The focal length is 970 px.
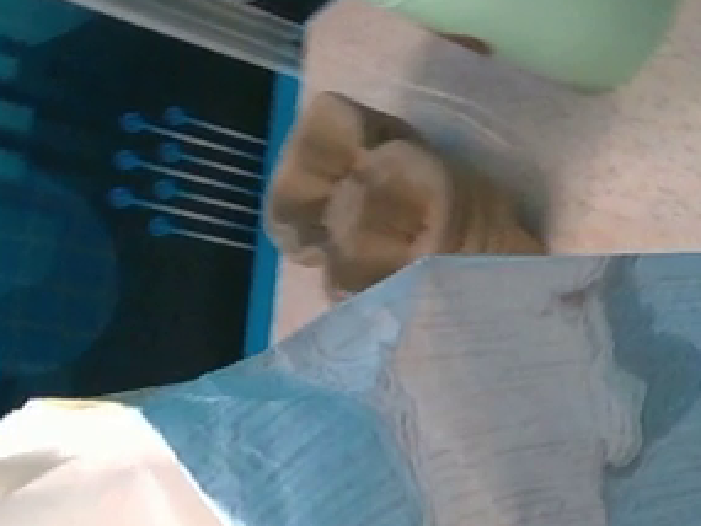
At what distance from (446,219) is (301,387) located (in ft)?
1.310

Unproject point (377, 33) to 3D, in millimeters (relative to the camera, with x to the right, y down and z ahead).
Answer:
(24, -187, 816)

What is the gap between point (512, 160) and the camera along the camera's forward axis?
60.0cm

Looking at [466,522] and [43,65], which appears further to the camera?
[43,65]

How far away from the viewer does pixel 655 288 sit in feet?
0.429

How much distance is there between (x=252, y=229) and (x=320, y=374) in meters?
0.886

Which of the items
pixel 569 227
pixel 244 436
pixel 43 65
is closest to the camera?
pixel 244 436

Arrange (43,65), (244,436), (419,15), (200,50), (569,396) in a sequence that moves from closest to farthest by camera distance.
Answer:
1. (244,436)
2. (569,396)
3. (419,15)
4. (43,65)
5. (200,50)

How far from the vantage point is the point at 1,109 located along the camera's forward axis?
2.905 ft

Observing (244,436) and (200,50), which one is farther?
(200,50)

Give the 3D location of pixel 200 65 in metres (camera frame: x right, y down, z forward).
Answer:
(-0.143, -0.191, 0.986)

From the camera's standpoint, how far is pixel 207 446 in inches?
3.39

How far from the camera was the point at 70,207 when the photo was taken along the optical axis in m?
0.897

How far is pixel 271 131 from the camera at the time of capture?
1.009 m

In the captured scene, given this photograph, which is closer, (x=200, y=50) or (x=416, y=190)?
(x=416, y=190)

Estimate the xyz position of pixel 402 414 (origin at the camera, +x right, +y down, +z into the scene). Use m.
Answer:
(0.005, 0.016, 0.098)

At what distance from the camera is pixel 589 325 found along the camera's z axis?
0.404ft

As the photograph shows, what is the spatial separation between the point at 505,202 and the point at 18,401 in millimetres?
508

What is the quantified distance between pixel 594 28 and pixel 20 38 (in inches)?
23.17

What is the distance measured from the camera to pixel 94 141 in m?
0.919

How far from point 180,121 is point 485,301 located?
0.877 metres

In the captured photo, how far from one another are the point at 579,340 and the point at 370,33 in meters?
0.737

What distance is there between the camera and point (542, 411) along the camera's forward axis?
4.53 inches
